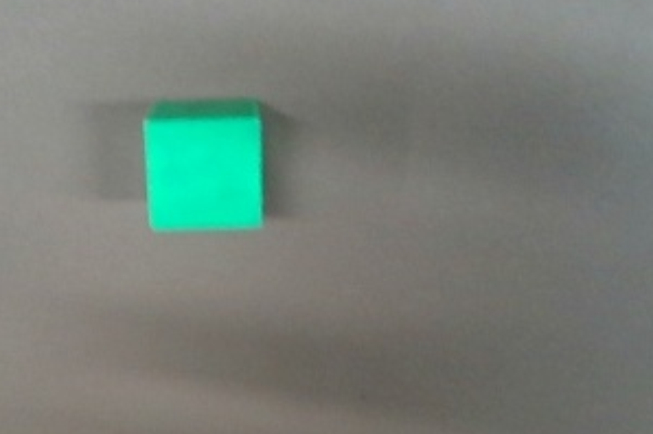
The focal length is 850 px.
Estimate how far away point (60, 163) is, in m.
0.294
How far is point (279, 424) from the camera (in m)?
0.330
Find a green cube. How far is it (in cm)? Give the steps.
Pixel: (200, 143)
Opposite edges: (145, 164), (261, 164)
Span in pixels = 261 - 145 = 116 px
Physical span: about 3.4 cm
Depth = focal length * physical span / span in pixels = 850 * 3.4 / 116 = 24.9 cm
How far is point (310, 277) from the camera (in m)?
0.307
